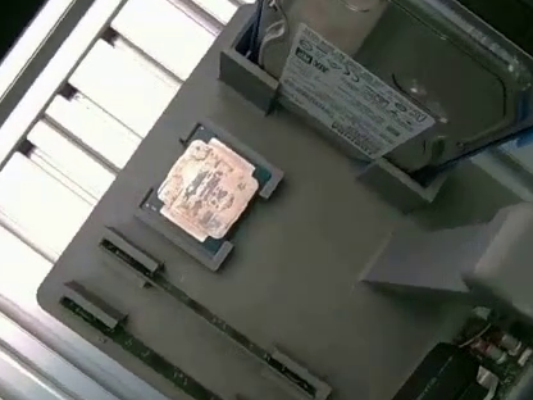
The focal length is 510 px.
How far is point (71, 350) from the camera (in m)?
0.286
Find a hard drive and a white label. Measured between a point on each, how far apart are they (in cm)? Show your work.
Hard drive: at (420, 58), depth ≈ 15.7 cm
White label: at (323, 82), depth ≈ 21.3 cm
Difference across the image ≈ 2.3 cm
Depth difference = 21.3 − 15.7 = 5.6 cm
Straight-line distance = √(difference across the image² + depth difference²) = √(2.3² + 5.6²) = 6.1 cm
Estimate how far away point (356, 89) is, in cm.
20.0
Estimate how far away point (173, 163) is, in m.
0.278
